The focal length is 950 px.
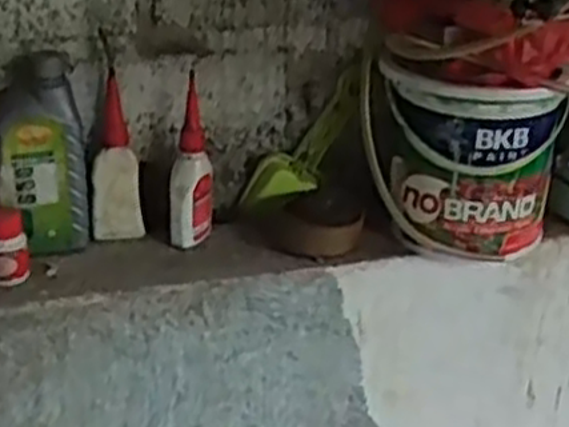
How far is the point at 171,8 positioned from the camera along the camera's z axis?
0.98 m

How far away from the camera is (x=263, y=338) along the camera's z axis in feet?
3.35

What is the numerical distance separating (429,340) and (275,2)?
41.9 centimetres

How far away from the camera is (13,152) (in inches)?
37.39

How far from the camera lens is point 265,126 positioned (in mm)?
1071

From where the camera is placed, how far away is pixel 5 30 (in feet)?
3.08

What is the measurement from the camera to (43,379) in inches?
38.01

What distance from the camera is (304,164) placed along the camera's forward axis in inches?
43.35

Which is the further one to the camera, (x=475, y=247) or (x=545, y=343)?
(x=545, y=343)

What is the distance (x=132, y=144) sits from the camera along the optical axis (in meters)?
1.04

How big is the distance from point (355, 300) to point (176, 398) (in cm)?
21.9

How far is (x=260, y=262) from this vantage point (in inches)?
40.11

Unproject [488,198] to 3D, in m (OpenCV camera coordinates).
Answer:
(0.211, -0.016, 0.982)

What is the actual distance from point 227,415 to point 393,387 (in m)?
0.20

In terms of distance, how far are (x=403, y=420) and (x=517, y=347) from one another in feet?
0.53

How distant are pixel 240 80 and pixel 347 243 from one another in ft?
0.69

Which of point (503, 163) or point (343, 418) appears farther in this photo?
point (343, 418)

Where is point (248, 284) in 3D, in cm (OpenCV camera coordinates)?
(-3.8, 7.4, 99.0)

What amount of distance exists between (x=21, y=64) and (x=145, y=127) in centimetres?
15.0

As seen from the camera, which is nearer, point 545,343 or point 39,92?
point 39,92

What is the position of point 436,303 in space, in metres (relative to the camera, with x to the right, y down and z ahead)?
(0.171, 0.101, 1.069)
